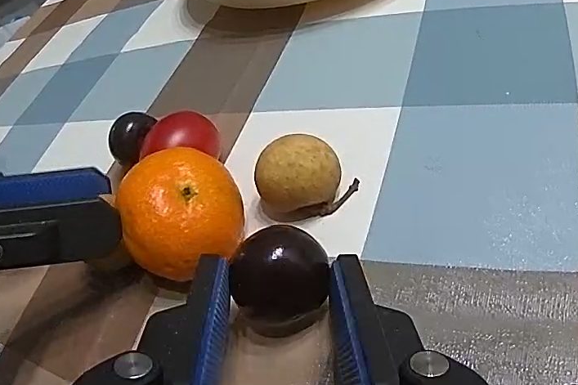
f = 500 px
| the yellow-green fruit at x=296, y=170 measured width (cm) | 2.6 |
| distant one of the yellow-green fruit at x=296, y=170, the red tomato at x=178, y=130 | red tomato |
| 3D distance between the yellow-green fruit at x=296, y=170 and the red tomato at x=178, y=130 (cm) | 5.2 |
